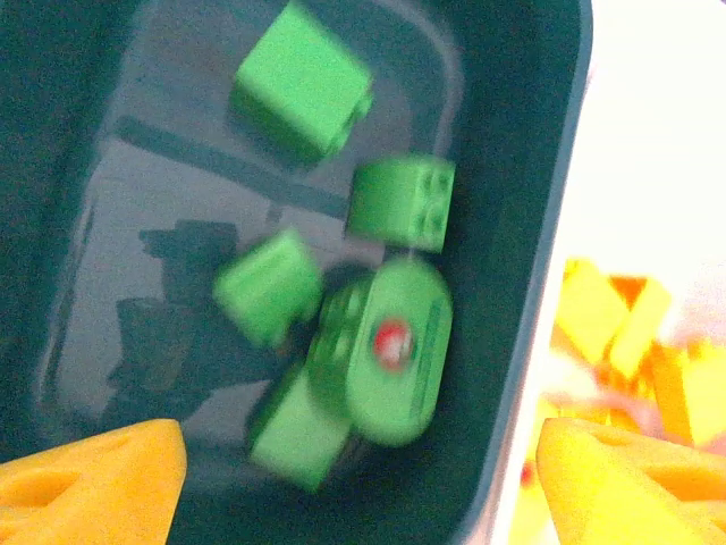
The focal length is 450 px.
What's the distance to point x=294, y=441 from the camera position? Use cm. Write numbers in words.
Seventeen centimetres
Is point x=469, y=317 less than 42 centimetres from the camera?
Yes
More than 15 centimetres between the camera and point x=112, y=459?
No
Of point x=245, y=74 and point x=403, y=447, which has the smaller depth?
Point x=245, y=74
So is point x=210, y=41 further from the camera than 7 centimetres, would you say?
Yes
need distance point x=155, y=221 to point x=403, y=447
Use cm. Write numbers in words.
Thirteen centimetres
Report the depth value at point x=155, y=221. Use cm. Write numbers in words.
Seventeen centimetres
Straight-line distance, point x=245, y=74 to point x=210, y=41? Use cm. Write numbers in words.
Four centimetres
